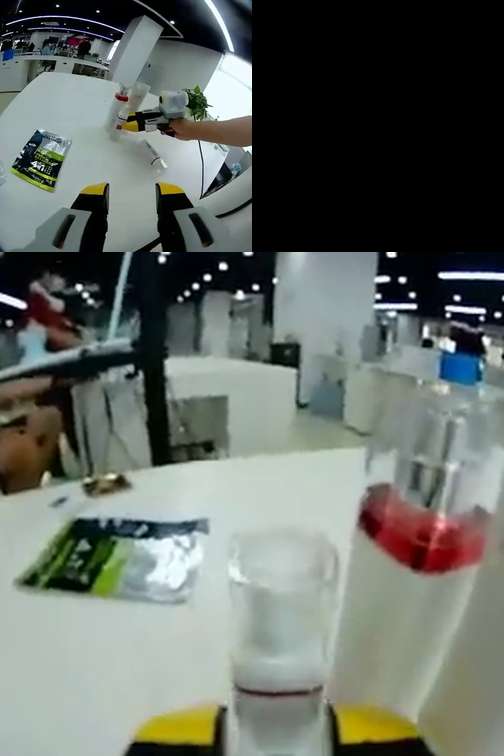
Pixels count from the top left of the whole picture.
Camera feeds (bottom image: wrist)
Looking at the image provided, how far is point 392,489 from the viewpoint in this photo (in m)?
0.10

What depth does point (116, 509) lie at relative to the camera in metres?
0.40

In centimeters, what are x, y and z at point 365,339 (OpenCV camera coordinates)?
(114.2, -174.8, 348.7)

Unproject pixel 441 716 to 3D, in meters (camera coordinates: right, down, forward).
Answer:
(0.053, 0.059, 0.082)

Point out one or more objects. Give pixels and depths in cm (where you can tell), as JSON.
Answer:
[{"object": "clear cap", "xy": [280, 617]}, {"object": "packet", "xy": [114, 555], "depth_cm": 30.9}, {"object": "red band", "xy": [418, 537]}]

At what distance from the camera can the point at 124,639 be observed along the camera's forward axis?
22.1 cm

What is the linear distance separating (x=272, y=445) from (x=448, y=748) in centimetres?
206.7

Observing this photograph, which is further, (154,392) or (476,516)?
(154,392)

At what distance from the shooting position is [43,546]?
32.7cm

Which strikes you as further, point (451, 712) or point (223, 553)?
point (223, 553)

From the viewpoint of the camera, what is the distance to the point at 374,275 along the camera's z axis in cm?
371.8

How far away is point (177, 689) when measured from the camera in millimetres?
186

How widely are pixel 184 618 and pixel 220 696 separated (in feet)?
0.23

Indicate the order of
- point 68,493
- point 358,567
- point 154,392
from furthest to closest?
point 154,392, point 68,493, point 358,567

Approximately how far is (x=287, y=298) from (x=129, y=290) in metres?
4.02

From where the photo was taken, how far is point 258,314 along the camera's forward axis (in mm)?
4862

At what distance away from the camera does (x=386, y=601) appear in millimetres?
97

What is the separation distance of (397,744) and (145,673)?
161 mm
